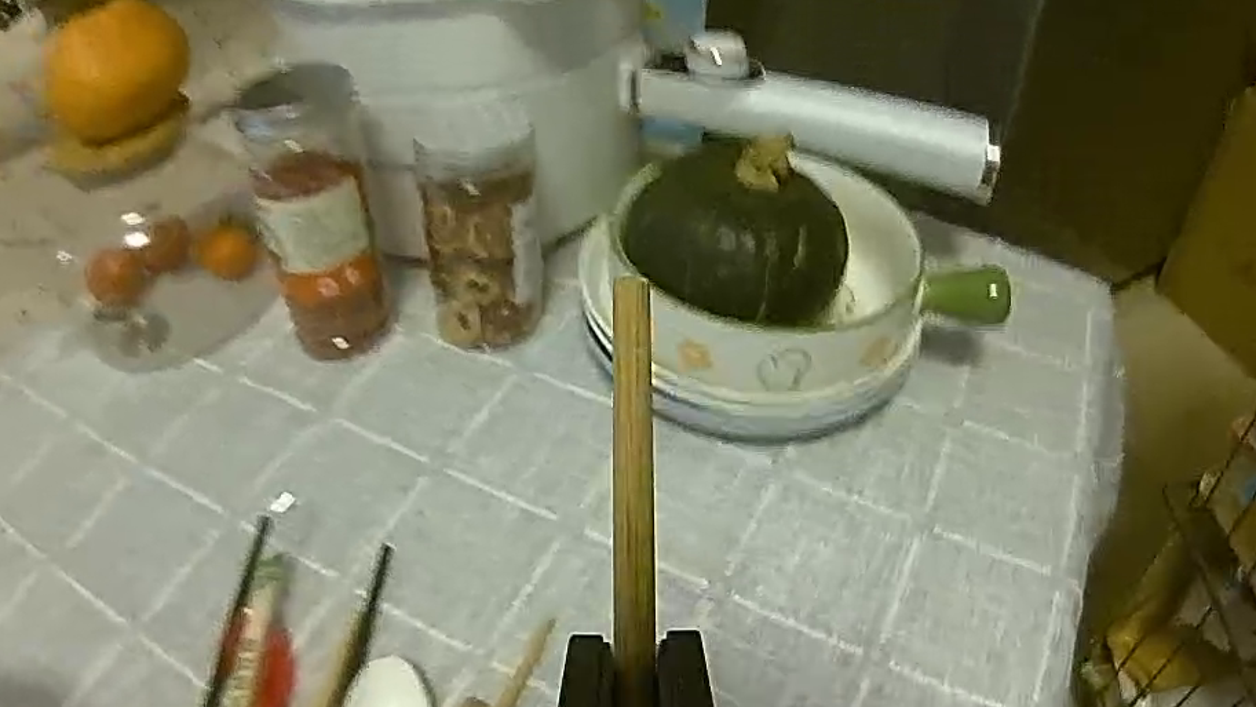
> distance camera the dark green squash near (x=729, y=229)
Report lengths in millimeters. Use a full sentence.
The z-distance from the camera to the dark green squash near (x=729, y=229) is 345 millimeters.
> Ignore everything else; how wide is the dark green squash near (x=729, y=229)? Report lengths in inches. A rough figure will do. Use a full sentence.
Measured across, the dark green squash near (x=729, y=229) comes to 4 inches.
